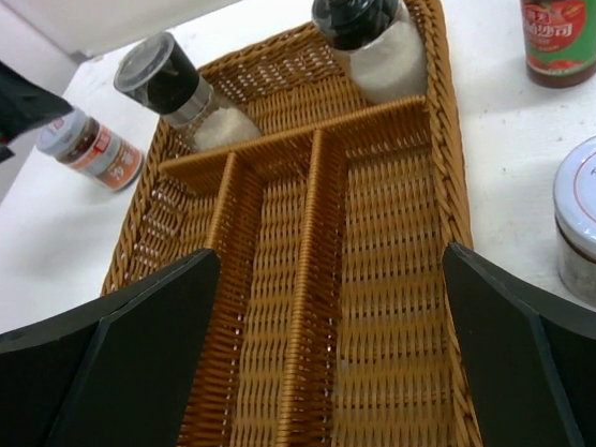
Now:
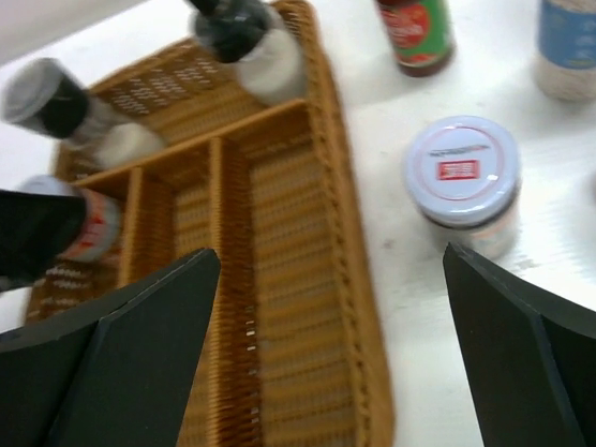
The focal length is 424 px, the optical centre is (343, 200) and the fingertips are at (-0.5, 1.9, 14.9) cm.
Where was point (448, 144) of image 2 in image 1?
out of view
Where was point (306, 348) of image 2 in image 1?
[391, 379]
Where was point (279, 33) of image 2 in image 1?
[402, 26]
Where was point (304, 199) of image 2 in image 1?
[404, 210]
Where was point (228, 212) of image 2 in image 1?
[321, 211]
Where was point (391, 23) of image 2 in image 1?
[537, 19]
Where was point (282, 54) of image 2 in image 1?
[402, 48]
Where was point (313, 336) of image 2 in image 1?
[401, 365]
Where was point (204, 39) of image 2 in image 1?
[324, 21]
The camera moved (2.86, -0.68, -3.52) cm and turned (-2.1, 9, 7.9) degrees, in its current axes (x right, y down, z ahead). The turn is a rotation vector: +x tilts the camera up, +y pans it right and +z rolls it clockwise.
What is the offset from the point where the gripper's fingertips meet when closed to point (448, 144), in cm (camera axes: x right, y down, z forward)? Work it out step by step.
Same point in image 1: out of view, so can't triangulate
Depth by eye ≈ 23.3 cm
Right of the camera = (x − centre x) × depth / focal length = (448 − 343) × 23.3 / 424 = 5.8 cm
Down from the camera = (y − centre y) × depth / focal length = (144 − 200) × 23.3 / 424 = -3.1 cm
From the fingertips = (right, down, depth) − fingertips = (5.8, -3.1, 23.3) − (-0.5, 1.9, 14.9) = (6.3, -5.0, 8.4) cm
Between the fingers? no
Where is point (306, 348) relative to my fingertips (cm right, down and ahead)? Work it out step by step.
Same point in image 1: (391, 379)
Lens distortion: small
Corrected for the turn = (391, 379) rotated by (2.1, -9, -7.9) degrees = (347, 356)
Disparity in x = 347 − 306 = 41 px
Pixels from centre = 347 − 343 = 4 px
Depth = (focal length × move right − pixels from centre × move ahead) / disparity = (424 × 2.86 − 4 × (-3.52)) / 41 = (1212.64 − (-14.08)) / 41 = 1226.72 / 41 = 29.9 cm
Right of the camera = (x − centre x) × depth / focal length = (306 − 343) × 29.9 / 424 = -2.6 cm
Down from the camera = (y − centre y) × depth / focal length = (348 − 200) × 29.9 / 424 = 10.4 cm
From the fingertips = (right, down, depth) − fingertips = (-2.6, 10.4, 29.9) − (-0.5, 1.9, 14.9) = (-2.1, 8.5, 15.0) cm
Between the fingers? no
